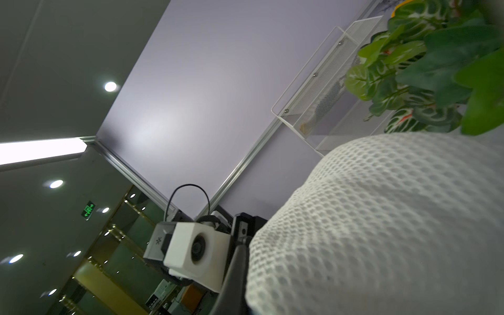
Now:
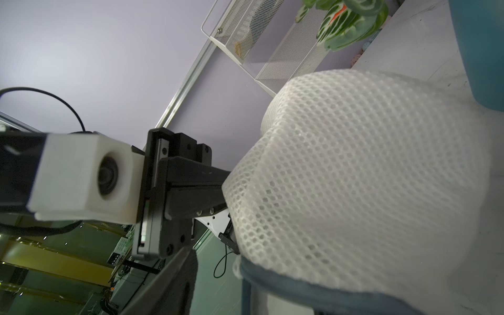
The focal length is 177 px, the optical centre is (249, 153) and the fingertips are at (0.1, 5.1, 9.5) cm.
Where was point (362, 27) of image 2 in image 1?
[435, 130]
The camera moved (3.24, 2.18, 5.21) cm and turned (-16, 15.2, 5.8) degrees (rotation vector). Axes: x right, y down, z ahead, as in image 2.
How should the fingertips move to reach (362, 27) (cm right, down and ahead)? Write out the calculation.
Match in image 1: (435, 130)
Lens distortion: small, but non-square pixels can throw off triangulation
Depth: about 19.7 cm
Right of the camera: about 12.6 cm
Down from the camera: about -13.2 cm
From the fingertips = (right, down, depth) - fingertips = (12.6, -13.2, 19.7) - (0.1, 5.1, 9.5) = (12.5, -18.3, 10.2) cm
Is that point where the fingertips would close? no
